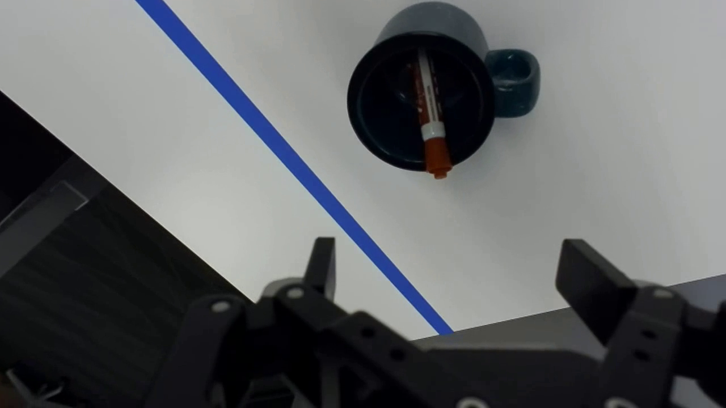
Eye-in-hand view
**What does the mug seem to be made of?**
It looks like glazed ceramic.

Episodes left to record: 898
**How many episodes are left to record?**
898 episodes

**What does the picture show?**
A dark mug with a red-and-white marker in it sits on a white surface with a blue line, with black gripper fingers in the foreground.

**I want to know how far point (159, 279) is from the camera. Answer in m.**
That's 2.24 m.

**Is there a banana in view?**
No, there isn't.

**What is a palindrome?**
A palindrome is a word or phrase that reads the same forwards and backwards.

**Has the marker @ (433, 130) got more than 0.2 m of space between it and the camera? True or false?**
true

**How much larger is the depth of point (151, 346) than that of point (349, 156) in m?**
Point (151, 346) is 2.33 m farther back.

